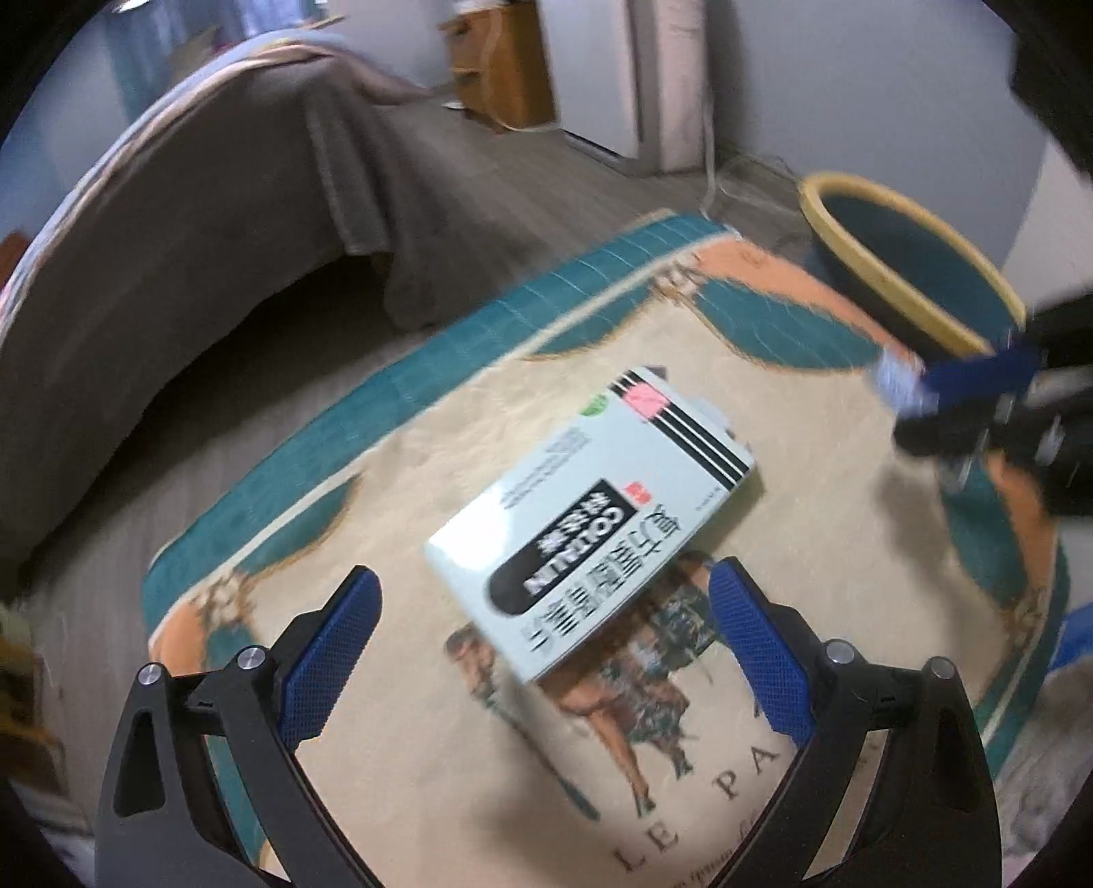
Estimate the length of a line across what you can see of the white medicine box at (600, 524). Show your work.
True size ≈ 7.0 cm
Edge pixels: (534, 449), (652, 582)
Size in pixels = √((652 - 534)² + (582 - 449)²) = 178 px
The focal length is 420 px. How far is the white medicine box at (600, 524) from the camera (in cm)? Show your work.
Distance = focal length × true size / size in pixels = 420 × 7.0 / 178 = 16.5 cm
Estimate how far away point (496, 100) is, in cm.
102.9
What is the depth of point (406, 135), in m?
1.364
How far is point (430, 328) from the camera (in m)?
0.599
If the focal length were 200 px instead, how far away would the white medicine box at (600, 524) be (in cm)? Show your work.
Distance = focal length × true size / size in pixels = 200 × 7.0 / 178 = 7.9 cm
